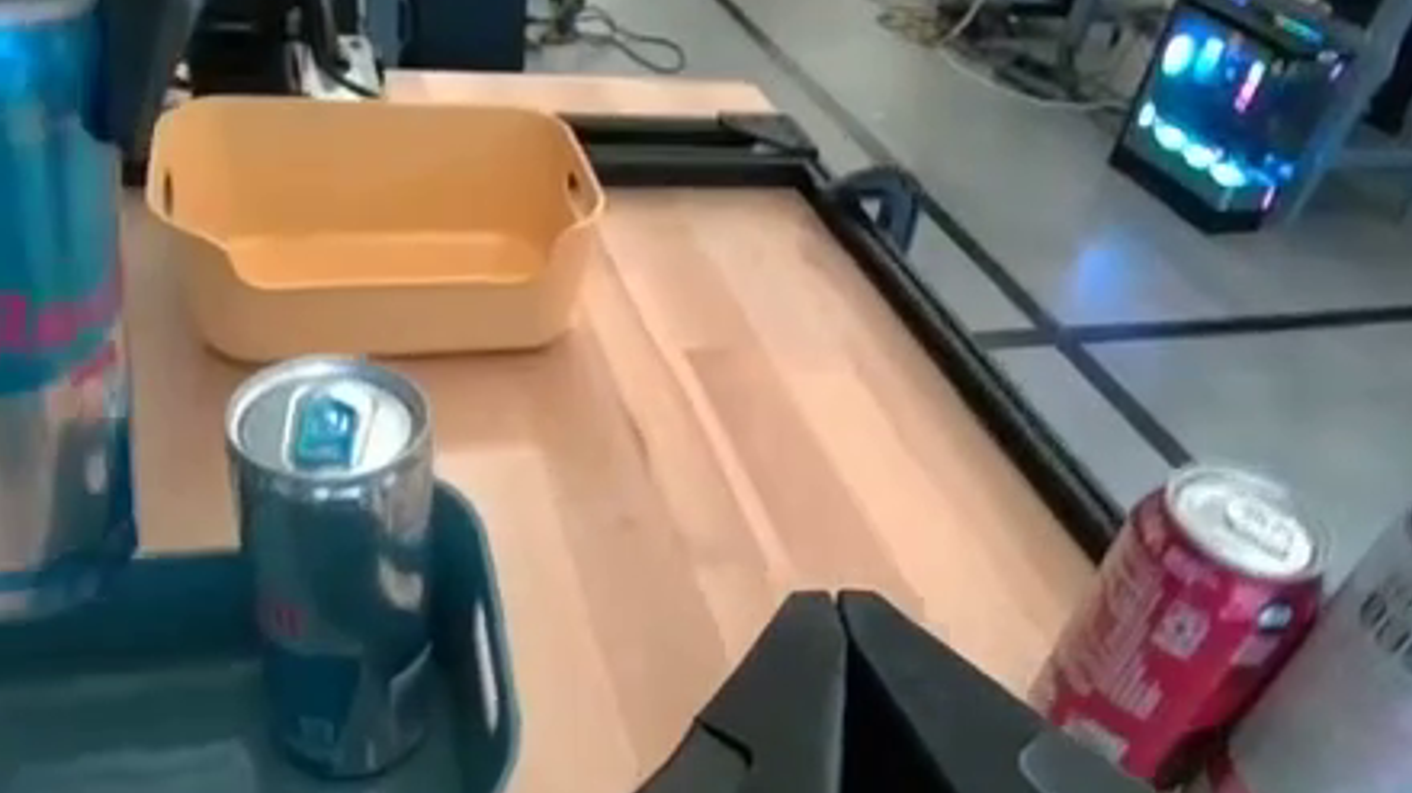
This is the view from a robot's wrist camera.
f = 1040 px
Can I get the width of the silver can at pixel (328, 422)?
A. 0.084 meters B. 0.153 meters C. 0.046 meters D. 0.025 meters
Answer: C
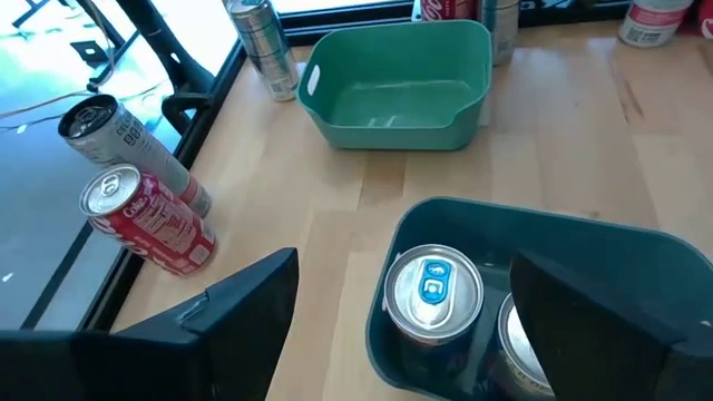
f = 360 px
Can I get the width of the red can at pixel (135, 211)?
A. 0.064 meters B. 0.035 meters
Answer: A
